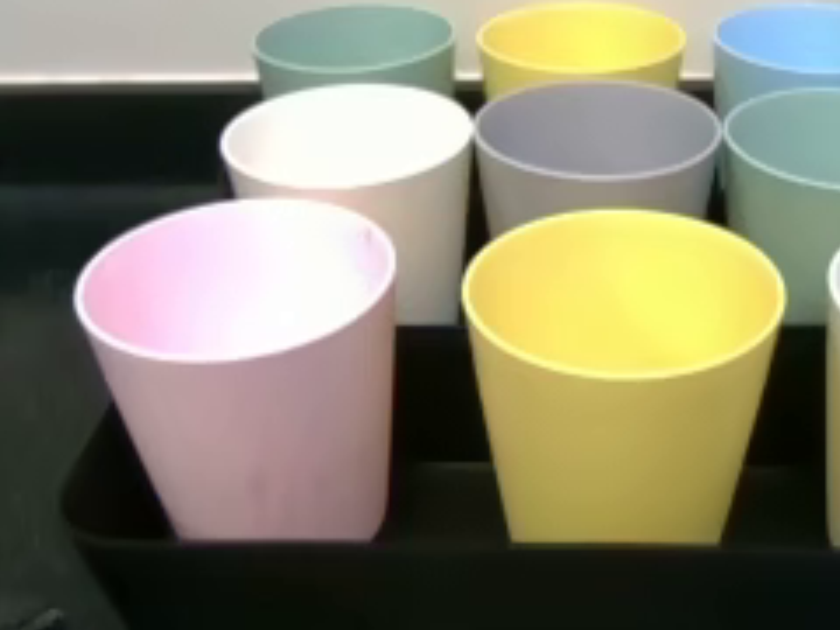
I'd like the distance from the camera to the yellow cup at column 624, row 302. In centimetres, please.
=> 31.0 centimetres
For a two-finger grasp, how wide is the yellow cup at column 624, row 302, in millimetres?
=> 66 millimetres
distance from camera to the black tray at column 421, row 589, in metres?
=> 0.276 metres
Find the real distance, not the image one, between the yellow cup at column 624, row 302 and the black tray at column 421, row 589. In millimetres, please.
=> 94 millimetres
